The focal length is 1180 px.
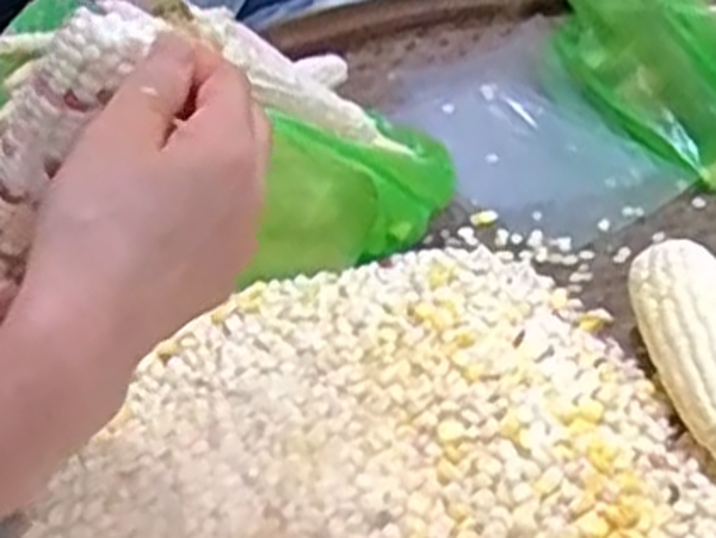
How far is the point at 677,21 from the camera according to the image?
0.928 metres

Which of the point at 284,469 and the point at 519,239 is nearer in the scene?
the point at 284,469

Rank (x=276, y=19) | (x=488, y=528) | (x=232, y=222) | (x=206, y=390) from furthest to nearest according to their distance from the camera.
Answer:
(x=276, y=19)
(x=206, y=390)
(x=488, y=528)
(x=232, y=222)

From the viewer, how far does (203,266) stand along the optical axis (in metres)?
0.367

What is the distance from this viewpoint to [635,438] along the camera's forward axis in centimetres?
58.4

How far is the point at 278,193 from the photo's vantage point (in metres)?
0.717

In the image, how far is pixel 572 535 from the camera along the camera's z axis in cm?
52.2

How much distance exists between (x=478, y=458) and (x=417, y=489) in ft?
0.118

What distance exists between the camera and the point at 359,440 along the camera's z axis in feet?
1.834

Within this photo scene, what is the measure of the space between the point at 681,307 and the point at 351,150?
24.1 centimetres

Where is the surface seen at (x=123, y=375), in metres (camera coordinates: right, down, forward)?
(-0.071, 0.032, 0.362)

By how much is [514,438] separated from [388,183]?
26.1 cm

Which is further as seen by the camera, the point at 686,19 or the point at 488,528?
the point at 686,19

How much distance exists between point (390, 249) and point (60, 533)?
0.331 metres

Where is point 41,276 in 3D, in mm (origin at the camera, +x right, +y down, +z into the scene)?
(-91, 2, 344)

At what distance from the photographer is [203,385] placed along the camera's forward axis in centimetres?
61.8

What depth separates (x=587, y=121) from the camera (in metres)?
0.992

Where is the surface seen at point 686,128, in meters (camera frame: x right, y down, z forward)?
(0.262, -0.112, 0.931)

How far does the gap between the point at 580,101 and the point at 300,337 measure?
1.488ft

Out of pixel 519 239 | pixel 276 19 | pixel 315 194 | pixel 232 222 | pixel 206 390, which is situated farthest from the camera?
pixel 276 19

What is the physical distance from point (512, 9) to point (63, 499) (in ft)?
2.456

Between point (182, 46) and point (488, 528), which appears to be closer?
point (182, 46)

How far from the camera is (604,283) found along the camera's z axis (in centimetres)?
77.5
